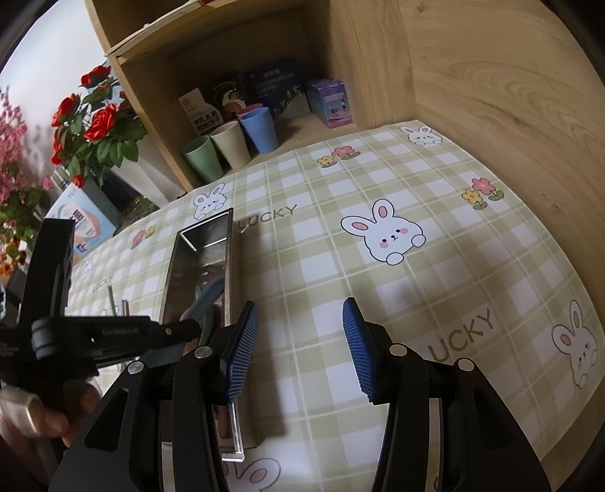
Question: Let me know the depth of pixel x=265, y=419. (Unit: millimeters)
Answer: 163 millimeters

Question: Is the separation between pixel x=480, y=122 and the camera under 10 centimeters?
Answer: No

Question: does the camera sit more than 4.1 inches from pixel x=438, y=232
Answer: Yes

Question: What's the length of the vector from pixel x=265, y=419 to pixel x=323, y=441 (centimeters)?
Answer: 5.4 centimeters

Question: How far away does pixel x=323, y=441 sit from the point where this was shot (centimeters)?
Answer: 14.0 centimeters

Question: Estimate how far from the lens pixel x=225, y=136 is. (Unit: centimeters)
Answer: 45.2 centimeters

